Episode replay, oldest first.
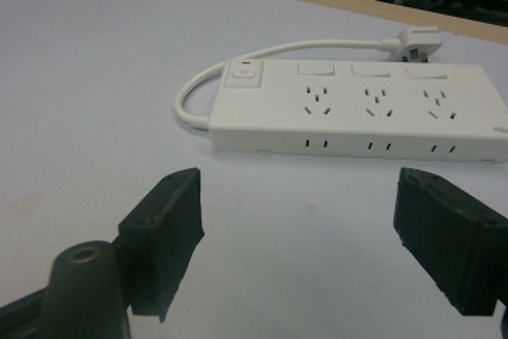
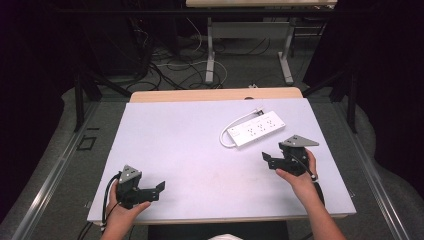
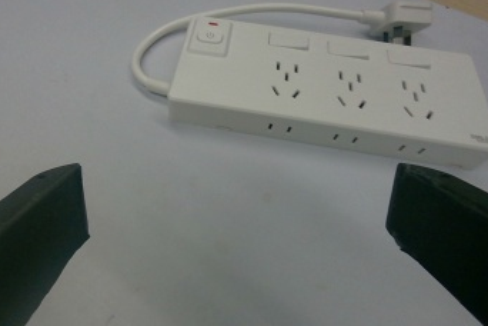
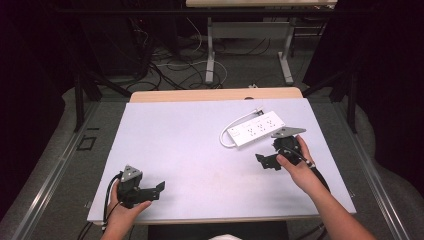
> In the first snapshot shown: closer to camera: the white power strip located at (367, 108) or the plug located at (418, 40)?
white power strip
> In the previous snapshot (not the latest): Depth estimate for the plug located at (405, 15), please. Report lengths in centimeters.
23.9
